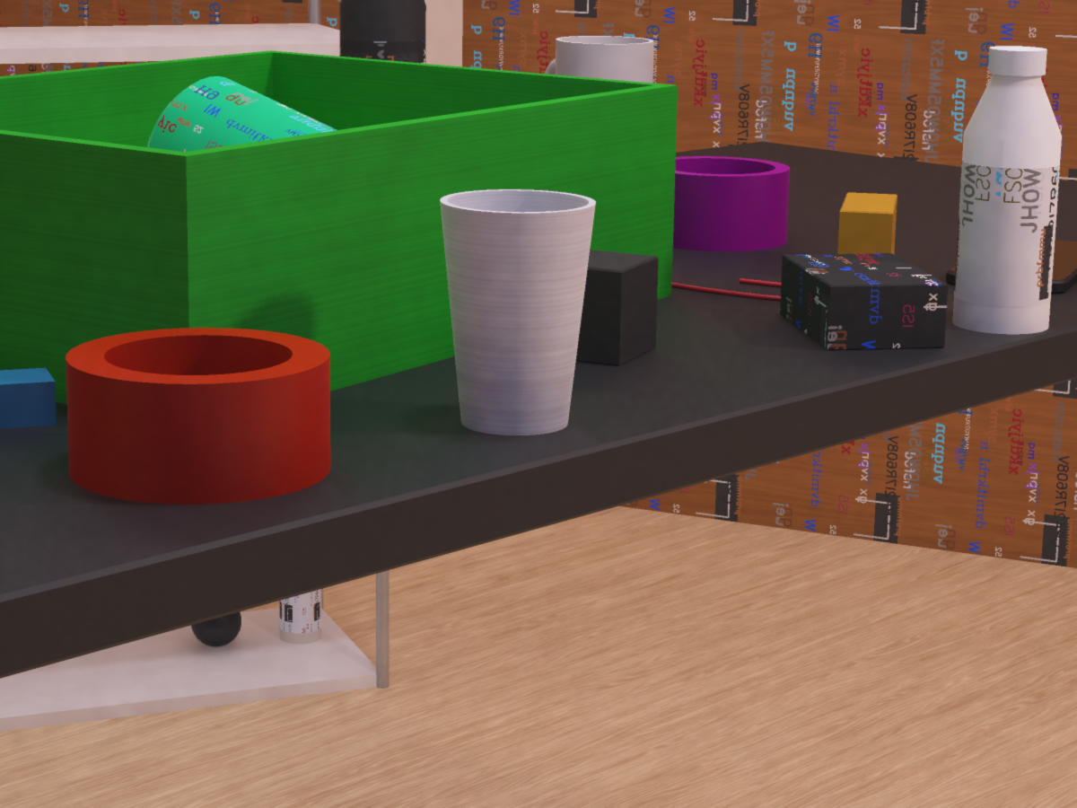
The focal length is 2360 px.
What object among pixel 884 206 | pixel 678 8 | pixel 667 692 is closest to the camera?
pixel 884 206

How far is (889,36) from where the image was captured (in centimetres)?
351.1

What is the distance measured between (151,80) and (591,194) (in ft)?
0.97

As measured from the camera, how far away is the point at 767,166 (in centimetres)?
154.7

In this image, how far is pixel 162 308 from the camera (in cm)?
102.6

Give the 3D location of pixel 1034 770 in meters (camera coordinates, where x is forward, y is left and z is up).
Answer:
(2.785, -0.585, -0.433)

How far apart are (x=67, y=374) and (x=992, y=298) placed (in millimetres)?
536

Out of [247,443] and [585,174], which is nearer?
[247,443]

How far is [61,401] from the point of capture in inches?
42.27

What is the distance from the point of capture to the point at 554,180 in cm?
123.5

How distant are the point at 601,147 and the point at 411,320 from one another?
18.0 cm

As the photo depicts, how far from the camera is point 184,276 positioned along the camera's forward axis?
1.01m

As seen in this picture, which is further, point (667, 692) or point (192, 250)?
point (667, 692)

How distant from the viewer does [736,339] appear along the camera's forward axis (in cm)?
123.5

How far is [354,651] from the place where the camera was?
310.0cm

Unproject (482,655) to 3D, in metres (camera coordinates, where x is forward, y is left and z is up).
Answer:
(3.142, 0.075, -0.335)

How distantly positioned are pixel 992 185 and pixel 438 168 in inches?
11.96

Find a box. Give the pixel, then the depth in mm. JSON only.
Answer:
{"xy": [863, 302], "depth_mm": 1209}
